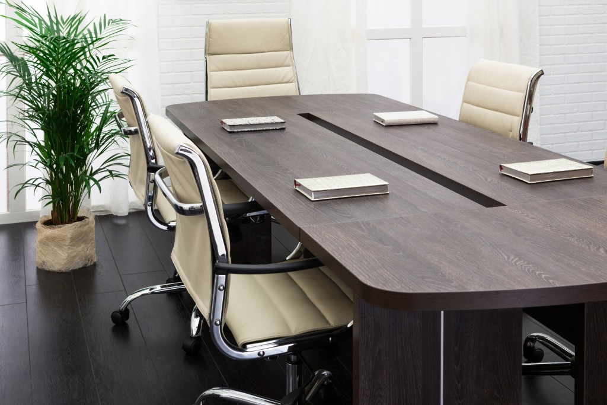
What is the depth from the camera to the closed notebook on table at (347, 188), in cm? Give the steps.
Edge pixels: (296, 190), (388, 182)
Actual span parallel to the image plane: about 23.9 cm
Span in the image = sqrt((388 - 296)^2 + (190 - 182)^2) = 92 px
Focal length: about 720 px
Distance = focal length * actual span / span in the image = 720 * 23.9 / 92 = 187.0 cm
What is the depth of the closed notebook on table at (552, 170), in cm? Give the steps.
Edge pixels: (504, 175), (592, 166)
Actual span parallel to the image plane: about 24.5 cm
Span in the image = sqrt((592 - 504)^2 + (175 - 166)^2) = 88 px
Distance = focal length * actual span / span in the image = 720 * 24.5 / 88 = 200.5 cm
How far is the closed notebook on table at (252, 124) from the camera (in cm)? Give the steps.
Edge pixels: (221, 126), (285, 122)
Actual span parallel to the image plane: about 24.9 cm
Span in the image = sqrt((285 - 221)^2 + (126 - 122)^2) = 64 px
Distance = focal length * actual span / span in the image = 720 * 24.9 / 64 = 280.1 cm
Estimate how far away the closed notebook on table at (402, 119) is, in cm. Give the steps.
Edge pixels: (373, 119), (438, 116)
Actual span parallel to the image plane: about 26.2 cm
Span in the image = sqrt((438 - 373)^2 + (119 - 116)^2) = 65 px
Distance = focal length * actual span / span in the image = 720 * 26.2 / 65 = 290.2 cm
